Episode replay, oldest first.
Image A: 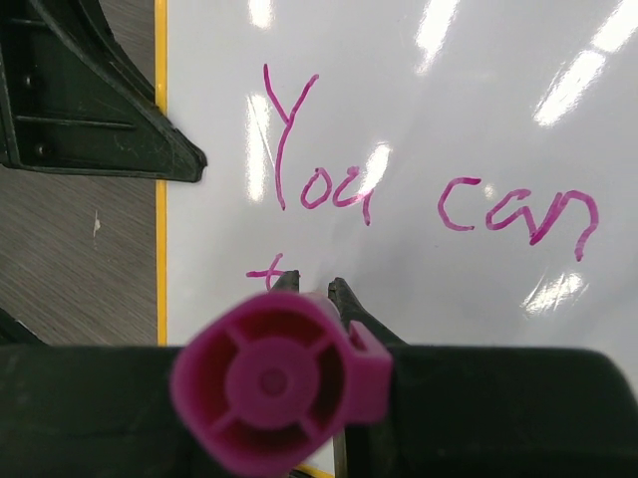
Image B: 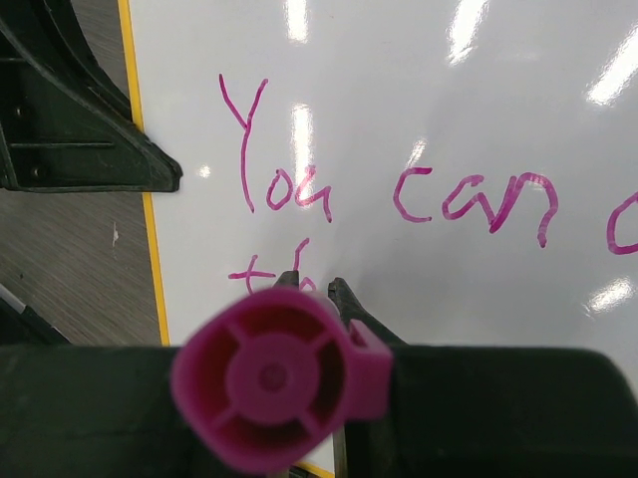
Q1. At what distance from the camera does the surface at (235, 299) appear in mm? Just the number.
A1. 213

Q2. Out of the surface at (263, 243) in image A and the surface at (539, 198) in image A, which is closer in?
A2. surface at (539, 198) in image A

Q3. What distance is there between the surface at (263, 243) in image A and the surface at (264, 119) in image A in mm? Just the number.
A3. 59

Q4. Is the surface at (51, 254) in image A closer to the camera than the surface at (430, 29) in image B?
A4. no

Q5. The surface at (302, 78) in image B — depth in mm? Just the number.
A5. 158

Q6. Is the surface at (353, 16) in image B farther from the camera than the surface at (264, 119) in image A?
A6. no

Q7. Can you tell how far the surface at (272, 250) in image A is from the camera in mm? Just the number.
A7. 193

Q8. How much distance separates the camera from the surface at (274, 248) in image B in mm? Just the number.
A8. 191

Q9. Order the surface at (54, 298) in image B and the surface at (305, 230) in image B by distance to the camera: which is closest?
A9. surface at (305, 230) in image B

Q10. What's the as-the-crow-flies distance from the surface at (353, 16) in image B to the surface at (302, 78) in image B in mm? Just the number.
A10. 30

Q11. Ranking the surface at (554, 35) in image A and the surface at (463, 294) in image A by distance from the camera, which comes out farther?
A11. surface at (463, 294) in image A

